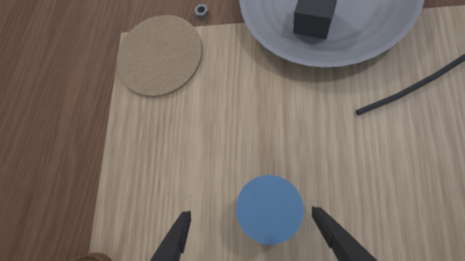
<question>Along the approach axis only, how far from the fingertips to the cylinder?
(a) 2 cm
(b) 3 cm
(c) 1 cm
(d) 5 cm</question>
<answer>d</answer>
<question>What planar nudge makes the fingers point straight at the nut?
(a) right 4 cm, down 13 cm
(b) left 4 cm, down 13 cm
(c) right 4 cm, up 13 cm
(d) left 4 cm, up 13 cm</question>
<answer>d</answer>
<question>Sideways and up-down adjustment to point the claw at the coaster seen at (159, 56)?
(a) right 8 cm, up 8 cm
(b) right 8 cm, down 8 cm
(c) left 8 cm, down 8 cm
(d) left 8 cm, up 8 cm</question>
<answer>d</answer>
<question>How much should the hand move in the plane perpendicular to the gripper's axis to point right at the cube?
(a) left 6 cm, up 11 cm
(b) left 6 cm, down 11 cm
(c) right 6 cm, down 11 cm
(d) right 6 cm, up 11 cm</question>
<answer>d</answer>
<question>Lateral offset, tool tip to pixel (441, 85)?
(a) right 17 cm
(b) left 17 cm</question>
<answer>a</answer>
<question>To center pixel (433, 93) on the gripper's axis, what sideways and vertical motion is required?
(a) right 16 cm, up 5 cm
(b) right 16 cm, down 5 cm
(c) left 16 cm, up 5 cm
(d) left 16 cm, down 5 cm</question>
<answer>a</answer>
